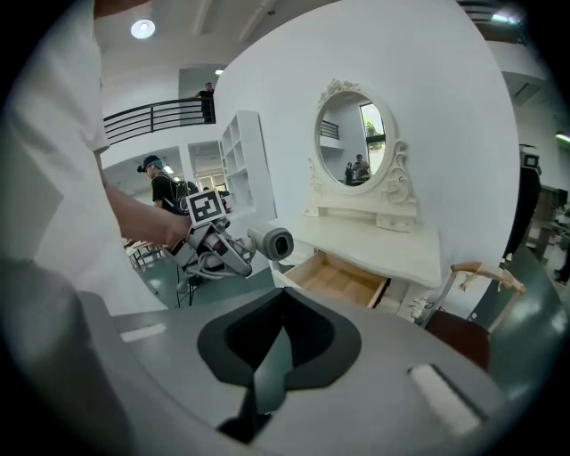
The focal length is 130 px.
Question: Can you tell me which is farther away, the drawer at [343, 277] or point [272, 243]?
Answer: drawer at [343, 277]

Question: Which has the lower depth value, the hair dryer at [270, 243] or point [324, 293]?
Answer: hair dryer at [270, 243]

Question: How much distance separates the camera from point [389, 285] in inches? Just the number.
Answer: 14.8

Question: How much distance separates the camera from point [310, 225] in inches? Just the number.
Answer: 32.9

Question: Camera-to-point [166, 232] range in inches? Just the number.
Answer: 7.1

Question: What's the range from the camera to point [382, 264] in inches? Just the number.
Answer: 14.7

Question: the depth at point [202, 129] in inches? Just the number.
Answer: 111.5

